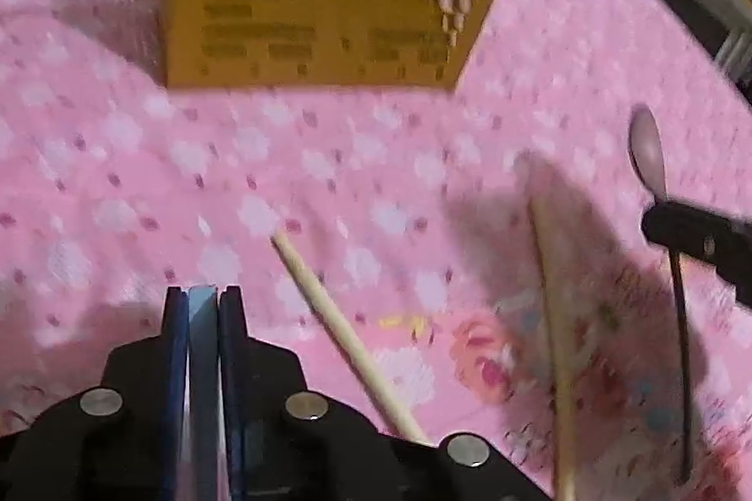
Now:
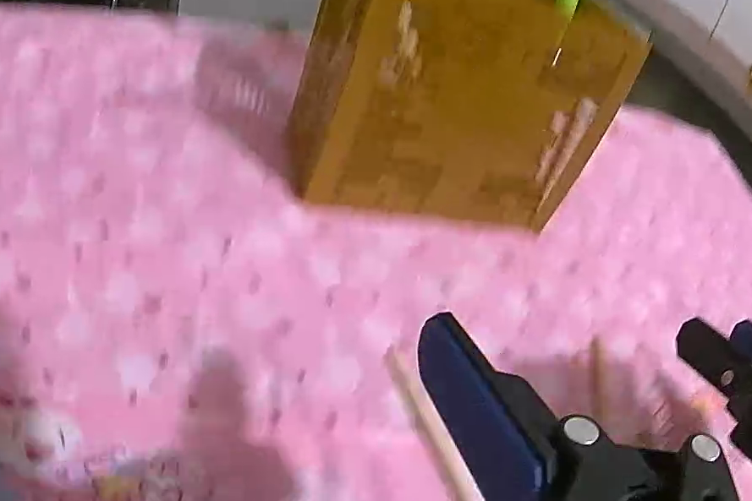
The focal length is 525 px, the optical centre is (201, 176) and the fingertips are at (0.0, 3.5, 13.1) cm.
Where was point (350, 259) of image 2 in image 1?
[222, 142]
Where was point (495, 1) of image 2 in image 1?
out of view
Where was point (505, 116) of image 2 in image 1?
out of view
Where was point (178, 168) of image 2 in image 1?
[32, 76]
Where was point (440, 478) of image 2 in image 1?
[349, 376]
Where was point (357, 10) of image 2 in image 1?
out of view
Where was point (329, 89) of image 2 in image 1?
out of view
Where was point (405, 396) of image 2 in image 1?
[296, 284]
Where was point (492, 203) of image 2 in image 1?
[389, 61]
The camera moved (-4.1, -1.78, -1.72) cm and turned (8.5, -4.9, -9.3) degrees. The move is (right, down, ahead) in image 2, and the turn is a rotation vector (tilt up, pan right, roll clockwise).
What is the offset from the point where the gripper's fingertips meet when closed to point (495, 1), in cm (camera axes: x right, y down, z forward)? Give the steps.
Same point in image 1: out of view, so can't triangulate
Depth by eye ~ 17.4 cm
Right of the camera ~ 11.5 cm
Down from the camera ~ -6.9 cm
Offset = (right, down, depth) - fingertips = (11.5, -6.9, 17.4) - (0.0, 3.5, 13.1) = (11.5, -10.4, 4.3) cm
Between the fingers? no
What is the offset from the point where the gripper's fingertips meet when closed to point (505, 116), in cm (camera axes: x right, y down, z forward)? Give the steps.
Same point in image 1: out of view, so can't triangulate
Depth by eye ~ 21.0 cm
Right of the camera ~ 13.9 cm
Down from the camera ~ -2.7 cm
Offset = (right, down, depth) - fingertips = (13.9, -2.7, 21.0) - (0.0, 3.5, 13.1) = (13.9, -6.2, 7.9) cm
Between the fingers? no
